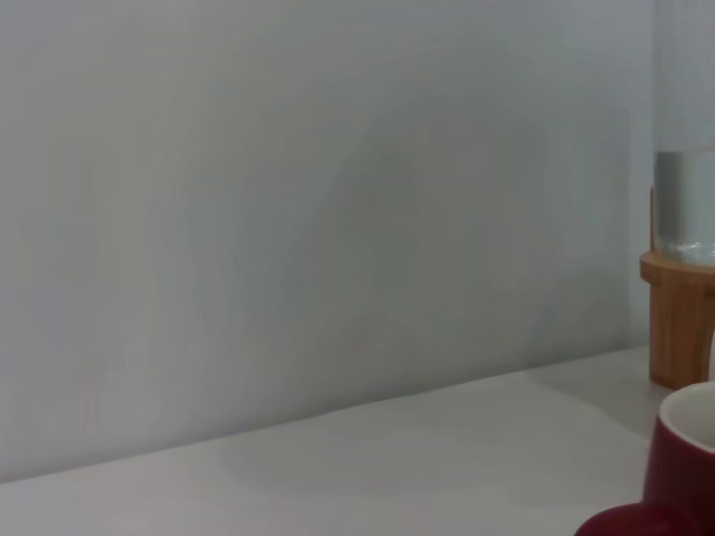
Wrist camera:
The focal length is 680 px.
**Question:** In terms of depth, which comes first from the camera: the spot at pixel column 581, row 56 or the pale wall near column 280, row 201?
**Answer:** the pale wall near column 280, row 201

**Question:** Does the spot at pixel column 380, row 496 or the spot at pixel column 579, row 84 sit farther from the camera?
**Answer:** It would be the spot at pixel column 579, row 84.

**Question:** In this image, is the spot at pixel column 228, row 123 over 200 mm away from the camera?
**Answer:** Yes

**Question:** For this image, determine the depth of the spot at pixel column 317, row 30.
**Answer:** Looks like 441 mm.

